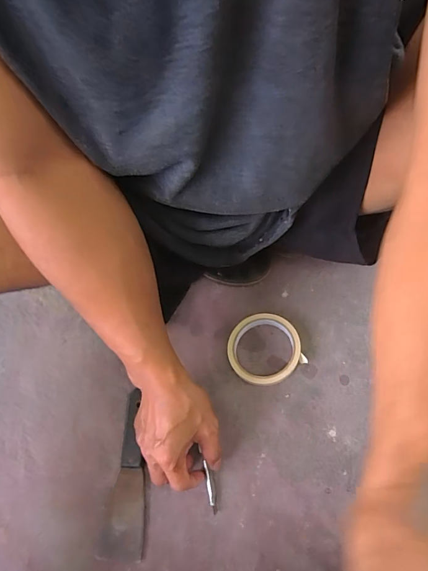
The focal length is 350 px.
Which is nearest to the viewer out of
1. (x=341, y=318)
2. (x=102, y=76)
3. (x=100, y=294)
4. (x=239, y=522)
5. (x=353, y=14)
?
(x=353, y=14)

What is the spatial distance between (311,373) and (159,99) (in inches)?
13.07

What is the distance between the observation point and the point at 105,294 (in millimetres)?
328

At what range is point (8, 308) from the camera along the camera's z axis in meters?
0.55

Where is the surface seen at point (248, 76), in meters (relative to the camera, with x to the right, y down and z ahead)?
(0.026, -0.129, 0.253)

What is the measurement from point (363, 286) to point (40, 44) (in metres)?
0.41

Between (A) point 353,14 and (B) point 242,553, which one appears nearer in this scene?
(A) point 353,14

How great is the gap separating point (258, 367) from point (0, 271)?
0.948ft

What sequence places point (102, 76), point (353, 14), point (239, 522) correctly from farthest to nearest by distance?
point (239, 522) → point (102, 76) → point (353, 14)

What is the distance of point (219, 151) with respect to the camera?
0.31m

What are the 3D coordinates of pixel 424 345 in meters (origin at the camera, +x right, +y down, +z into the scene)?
(0.128, 0.036, 0.194)

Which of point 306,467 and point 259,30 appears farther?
point 306,467

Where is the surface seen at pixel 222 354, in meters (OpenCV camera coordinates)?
(0.014, 0.096, 0.469)

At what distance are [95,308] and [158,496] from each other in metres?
0.24

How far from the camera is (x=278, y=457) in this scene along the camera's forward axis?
400 mm

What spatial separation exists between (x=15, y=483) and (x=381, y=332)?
1.520ft

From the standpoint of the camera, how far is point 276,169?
0.29 meters

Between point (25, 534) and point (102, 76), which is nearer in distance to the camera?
point (102, 76)

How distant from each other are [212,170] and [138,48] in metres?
0.10

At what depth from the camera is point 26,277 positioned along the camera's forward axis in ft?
1.19

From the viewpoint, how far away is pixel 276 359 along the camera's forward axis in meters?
0.45

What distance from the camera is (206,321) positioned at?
0.49 m

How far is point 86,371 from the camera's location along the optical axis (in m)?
0.48
